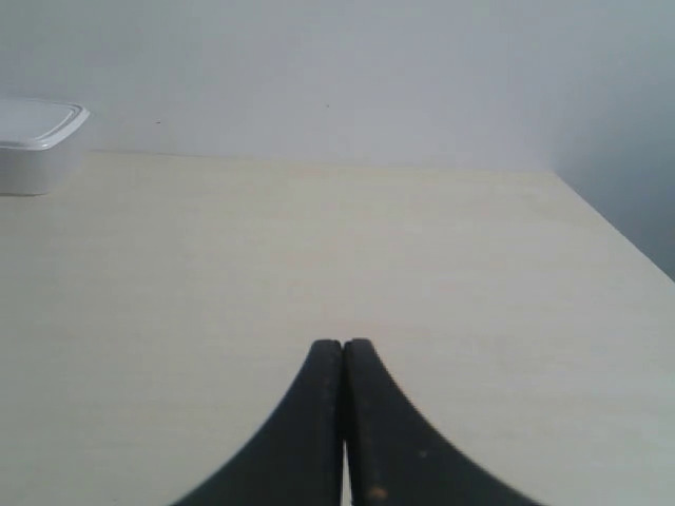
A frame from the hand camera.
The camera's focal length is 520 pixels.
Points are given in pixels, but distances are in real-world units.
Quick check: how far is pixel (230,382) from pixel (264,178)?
Around 34.1 cm

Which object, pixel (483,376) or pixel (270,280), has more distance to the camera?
Pixel (270,280)

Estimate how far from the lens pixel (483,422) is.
Around 36.1 cm

